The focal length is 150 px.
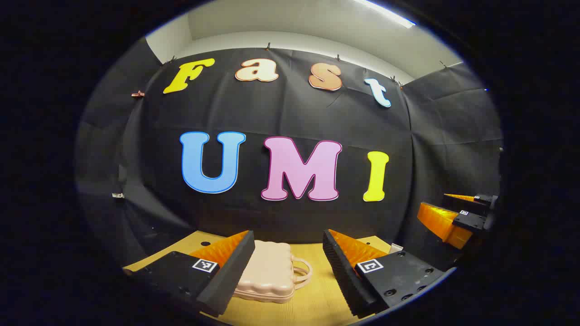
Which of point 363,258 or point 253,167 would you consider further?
point 253,167

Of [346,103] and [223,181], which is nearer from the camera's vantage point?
[223,181]

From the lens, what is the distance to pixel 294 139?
63.2 centimetres

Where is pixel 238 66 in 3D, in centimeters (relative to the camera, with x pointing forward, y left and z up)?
(59.0, 30.3, 63.3)

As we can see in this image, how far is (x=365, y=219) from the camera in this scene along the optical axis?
2.297 feet

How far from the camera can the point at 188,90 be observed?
0.540 meters

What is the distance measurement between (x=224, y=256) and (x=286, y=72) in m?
0.851

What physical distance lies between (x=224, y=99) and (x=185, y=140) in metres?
0.290

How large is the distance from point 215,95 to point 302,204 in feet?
2.417

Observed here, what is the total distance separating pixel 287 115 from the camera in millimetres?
632

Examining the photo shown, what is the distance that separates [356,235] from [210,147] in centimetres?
93.2

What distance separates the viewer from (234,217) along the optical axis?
628 mm

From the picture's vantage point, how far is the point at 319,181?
64.1 cm

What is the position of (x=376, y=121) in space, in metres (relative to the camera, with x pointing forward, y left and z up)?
(0.699, -0.475, 0.291)

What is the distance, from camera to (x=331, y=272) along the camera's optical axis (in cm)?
43.8

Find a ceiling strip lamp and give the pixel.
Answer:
[384,11]

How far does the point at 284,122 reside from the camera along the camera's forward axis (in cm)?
62.9

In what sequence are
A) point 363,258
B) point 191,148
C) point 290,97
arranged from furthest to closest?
point 290,97 > point 191,148 > point 363,258
